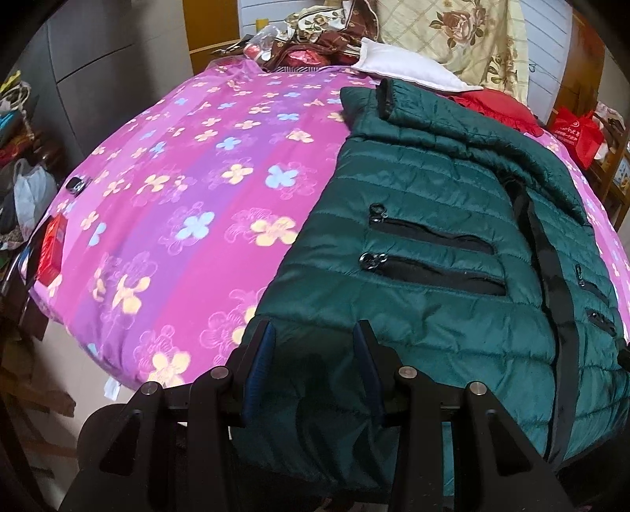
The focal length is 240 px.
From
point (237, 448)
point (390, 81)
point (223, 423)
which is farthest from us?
point (390, 81)

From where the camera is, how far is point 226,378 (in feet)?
0.23

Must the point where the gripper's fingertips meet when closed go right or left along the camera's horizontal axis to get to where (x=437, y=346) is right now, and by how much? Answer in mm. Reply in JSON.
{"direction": "right", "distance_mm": 68}

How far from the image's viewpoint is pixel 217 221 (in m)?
0.22

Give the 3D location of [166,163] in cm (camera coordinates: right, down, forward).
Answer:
(-22.4, -15.2, 29.1)

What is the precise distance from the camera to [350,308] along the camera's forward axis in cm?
13.7

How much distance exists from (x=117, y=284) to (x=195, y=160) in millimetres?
204

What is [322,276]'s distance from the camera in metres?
0.15

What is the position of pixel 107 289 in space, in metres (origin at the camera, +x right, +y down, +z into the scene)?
(-0.202, 0.024, 0.170)

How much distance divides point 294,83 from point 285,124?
30.8cm

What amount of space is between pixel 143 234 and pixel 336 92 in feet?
1.63

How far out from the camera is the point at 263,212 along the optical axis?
8.85 inches

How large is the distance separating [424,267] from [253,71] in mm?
929

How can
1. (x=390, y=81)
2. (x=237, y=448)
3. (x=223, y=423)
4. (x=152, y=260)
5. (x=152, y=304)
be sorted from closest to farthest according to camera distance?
(x=223, y=423) → (x=237, y=448) → (x=152, y=304) → (x=152, y=260) → (x=390, y=81)

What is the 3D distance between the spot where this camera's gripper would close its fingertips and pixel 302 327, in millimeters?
7

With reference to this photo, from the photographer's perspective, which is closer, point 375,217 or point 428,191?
point 375,217

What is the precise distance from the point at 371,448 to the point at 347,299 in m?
0.09

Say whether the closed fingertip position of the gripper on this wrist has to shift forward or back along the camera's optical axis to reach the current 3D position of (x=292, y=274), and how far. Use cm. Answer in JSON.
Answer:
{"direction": "forward", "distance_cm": 2.3}

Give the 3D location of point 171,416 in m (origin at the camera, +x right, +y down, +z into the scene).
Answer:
(-0.050, 0.053, 0.061)

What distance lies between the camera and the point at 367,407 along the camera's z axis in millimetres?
104

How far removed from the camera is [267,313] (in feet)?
0.45

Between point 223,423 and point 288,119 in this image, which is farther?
point 288,119

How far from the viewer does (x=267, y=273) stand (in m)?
0.19

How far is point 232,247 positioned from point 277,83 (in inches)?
22.64

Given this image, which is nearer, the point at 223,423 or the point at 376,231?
the point at 223,423

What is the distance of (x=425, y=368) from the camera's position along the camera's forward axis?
0.366ft

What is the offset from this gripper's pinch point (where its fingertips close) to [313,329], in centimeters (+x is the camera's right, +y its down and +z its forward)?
(-0.1, 0.1, 0.0)
